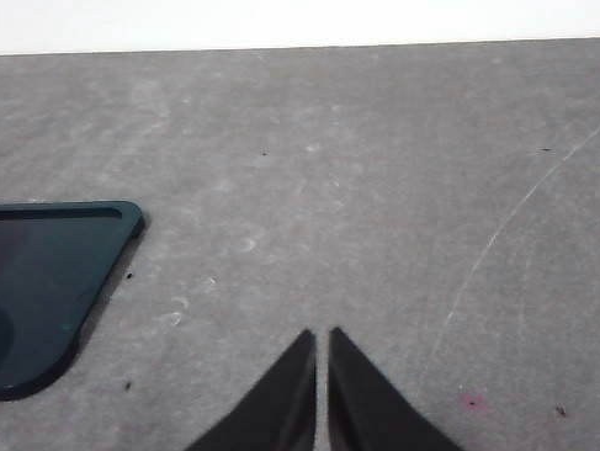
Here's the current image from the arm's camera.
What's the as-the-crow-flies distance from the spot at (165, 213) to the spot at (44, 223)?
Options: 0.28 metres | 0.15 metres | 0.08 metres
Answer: 0.08 metres
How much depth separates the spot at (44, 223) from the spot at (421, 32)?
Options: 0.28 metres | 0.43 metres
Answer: 0.28 metres
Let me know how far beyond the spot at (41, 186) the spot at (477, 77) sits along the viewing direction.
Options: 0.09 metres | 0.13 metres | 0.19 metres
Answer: 0.13 metres
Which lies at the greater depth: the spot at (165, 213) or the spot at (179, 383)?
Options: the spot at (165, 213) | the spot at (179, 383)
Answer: the spot at (165, 213)
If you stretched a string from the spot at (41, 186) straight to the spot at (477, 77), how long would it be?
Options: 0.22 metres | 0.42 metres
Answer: 0.42 metres
